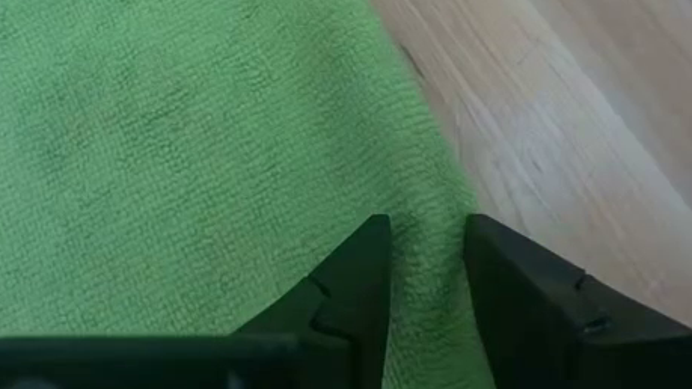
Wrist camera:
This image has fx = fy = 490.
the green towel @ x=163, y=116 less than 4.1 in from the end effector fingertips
yes
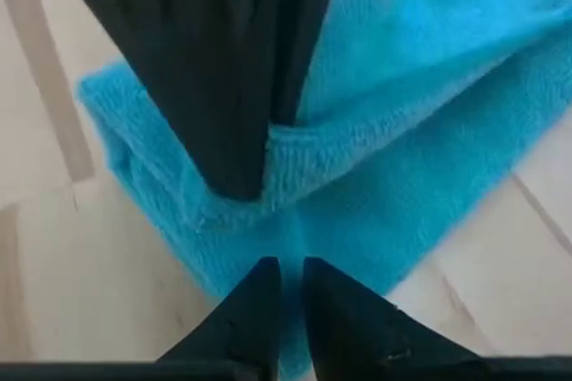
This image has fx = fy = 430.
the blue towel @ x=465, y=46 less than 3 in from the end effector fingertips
no
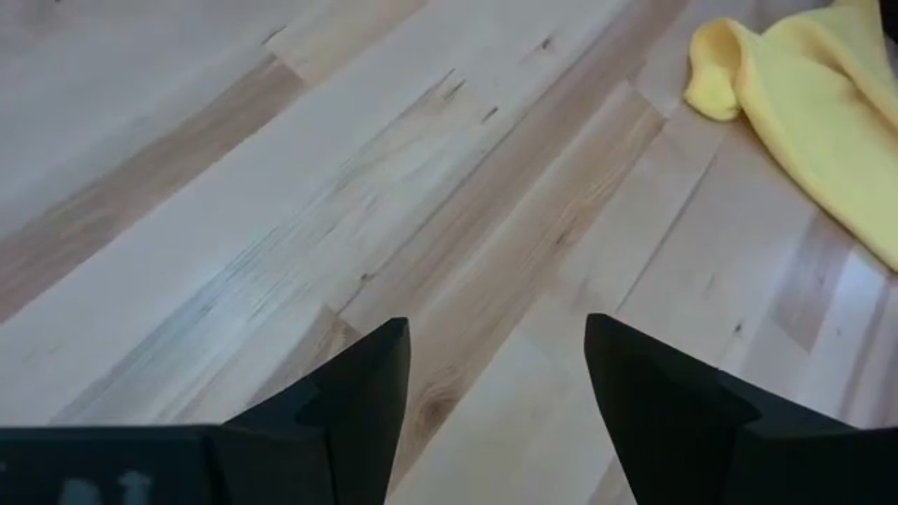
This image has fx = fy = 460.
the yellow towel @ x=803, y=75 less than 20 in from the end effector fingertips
yes
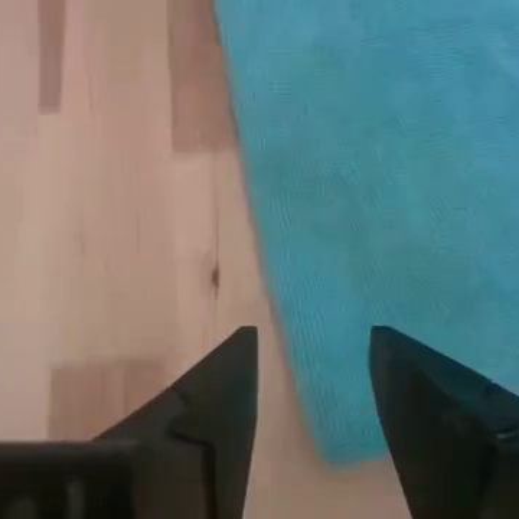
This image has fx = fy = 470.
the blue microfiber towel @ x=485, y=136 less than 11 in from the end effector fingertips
yes
